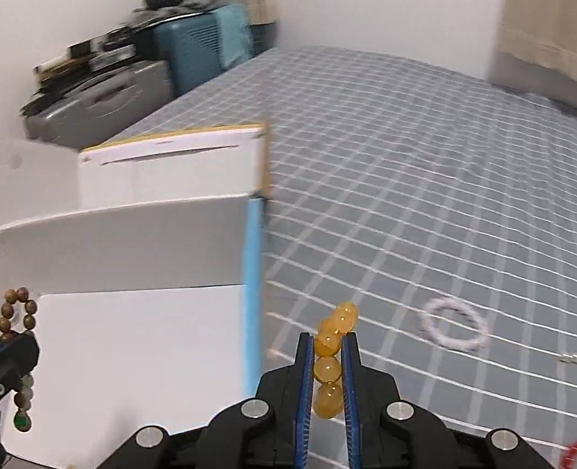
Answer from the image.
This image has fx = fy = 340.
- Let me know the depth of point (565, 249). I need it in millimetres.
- Roughly 408 mm.
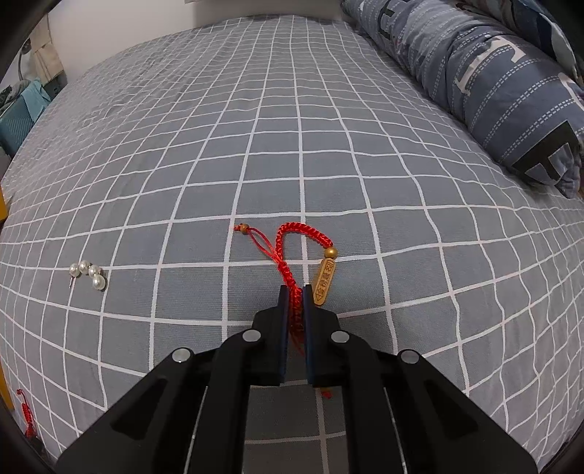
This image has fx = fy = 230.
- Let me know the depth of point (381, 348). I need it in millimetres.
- Roughly 113 mm.
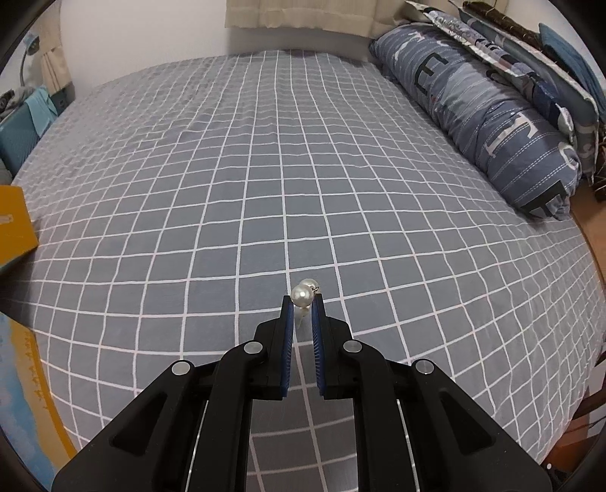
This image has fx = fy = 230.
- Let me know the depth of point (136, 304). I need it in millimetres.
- Roughly 188 mm.
